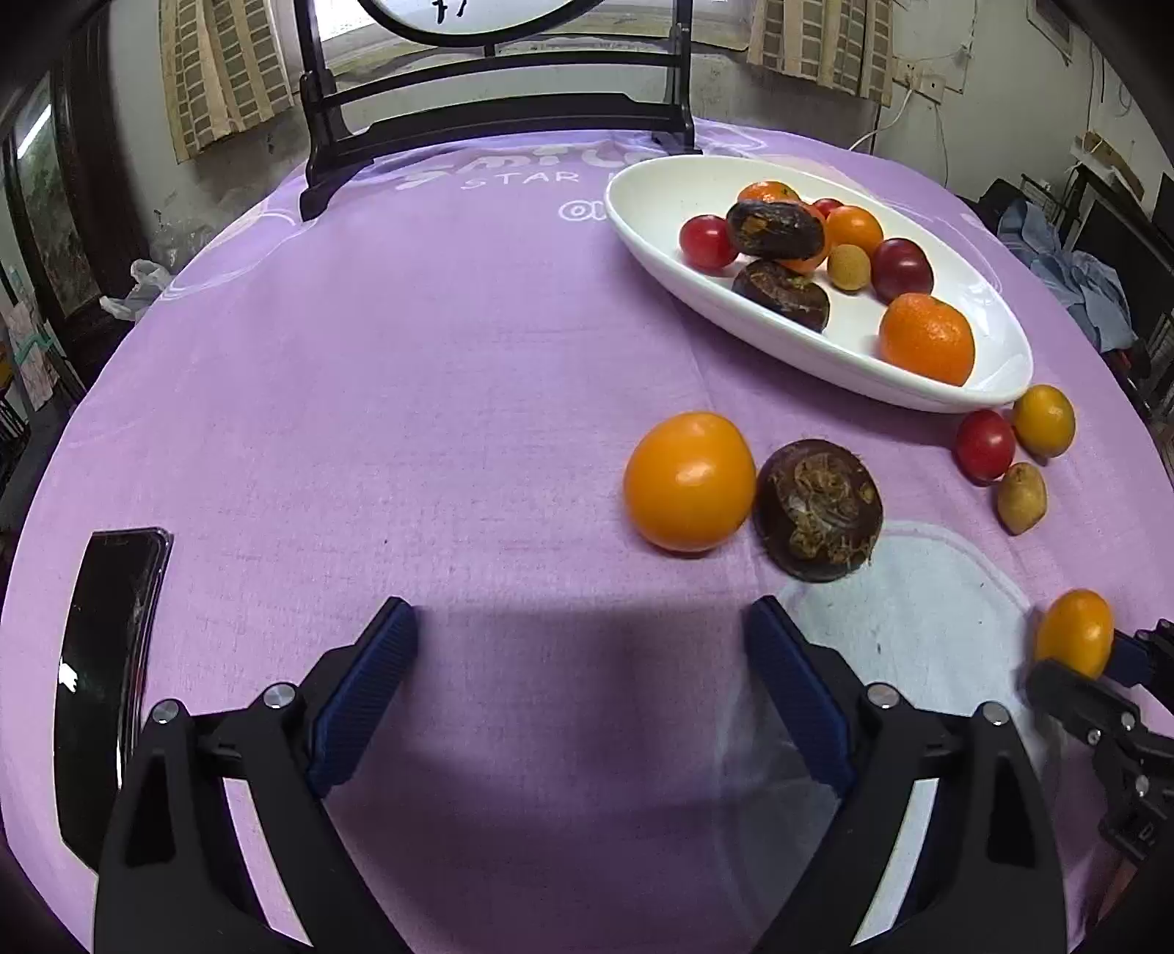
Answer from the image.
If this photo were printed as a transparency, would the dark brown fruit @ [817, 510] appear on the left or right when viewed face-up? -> right
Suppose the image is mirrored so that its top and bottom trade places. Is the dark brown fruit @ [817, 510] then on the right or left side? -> right
